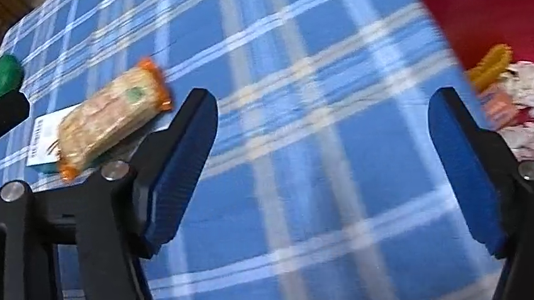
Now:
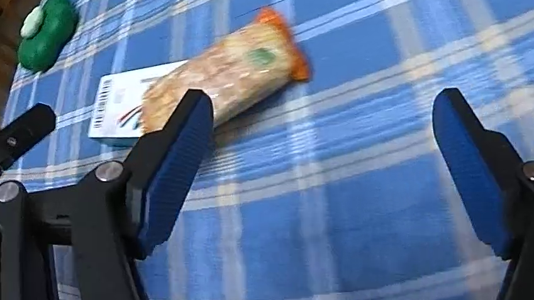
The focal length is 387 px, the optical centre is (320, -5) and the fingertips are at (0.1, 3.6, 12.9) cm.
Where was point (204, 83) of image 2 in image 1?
[95, 115]
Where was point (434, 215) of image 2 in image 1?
[251, 210]
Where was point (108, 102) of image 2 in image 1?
[40, 137]
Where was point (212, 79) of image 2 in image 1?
[102, 111]
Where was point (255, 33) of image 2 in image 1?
[132, 76]
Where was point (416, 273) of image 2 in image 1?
[240, 257]
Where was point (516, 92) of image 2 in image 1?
[316, 112]
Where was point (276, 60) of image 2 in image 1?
[145, 95]
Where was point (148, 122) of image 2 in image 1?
[61, 146]
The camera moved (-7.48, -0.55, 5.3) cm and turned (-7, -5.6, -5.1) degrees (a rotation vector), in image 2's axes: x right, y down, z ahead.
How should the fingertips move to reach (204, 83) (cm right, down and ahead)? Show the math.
Same point in image 1: (95, 115)
Lens distortion: too large to triangulate
Depth by eye ≈ 19.1 cm
Right of the camera ≈ -6.1 cm
Down from the camera ≈ 4.6 cm
From the fingertips = (right, down, depth) − fingertips = (-6.1, 4.6, 19.1) − (0.1, 3.6, 12.9) = (-6.2, 1.0, 6.2) cm
Between the fingers? no
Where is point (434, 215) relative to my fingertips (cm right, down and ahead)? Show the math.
Same point in image 1: (251, 210)
Lens distortion: too large to triangulate
Depth by eye ≈ 13.8 cm
Right of the camera ≈ 4.7 cm
Down from the camera ≈ 9.2 cm
From the fingertips = (right, down, depth) − fingertips = (4.7, 9.2, 13.8) − (0.1, 3.6, 12.9) = (4.6, 5.6, 0.9) cm
Between the fingers? no
